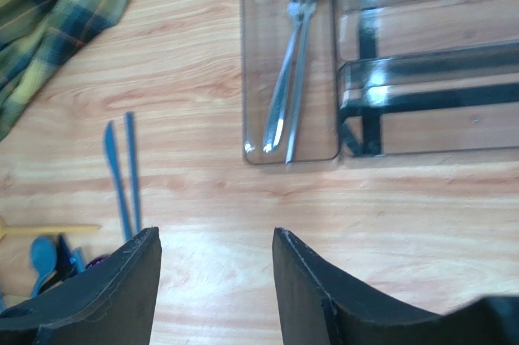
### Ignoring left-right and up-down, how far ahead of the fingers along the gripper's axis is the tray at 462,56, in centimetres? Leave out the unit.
23.1

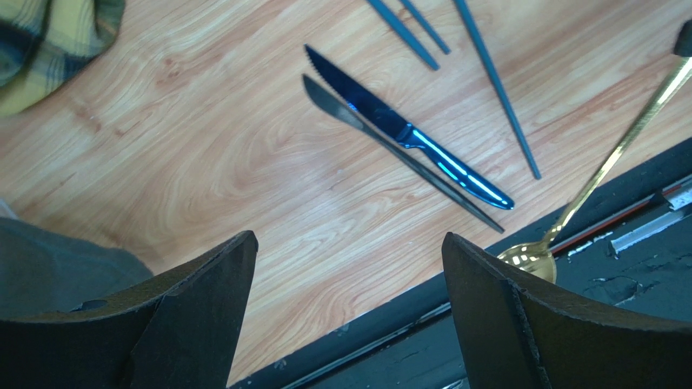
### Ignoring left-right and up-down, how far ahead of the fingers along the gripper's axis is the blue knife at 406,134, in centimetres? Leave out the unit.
14.5

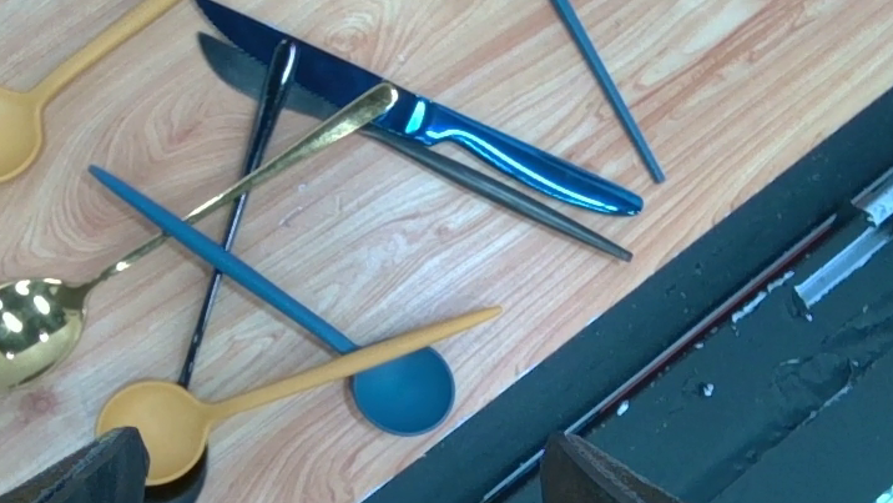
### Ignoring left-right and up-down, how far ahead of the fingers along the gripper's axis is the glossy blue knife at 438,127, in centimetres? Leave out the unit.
22.0

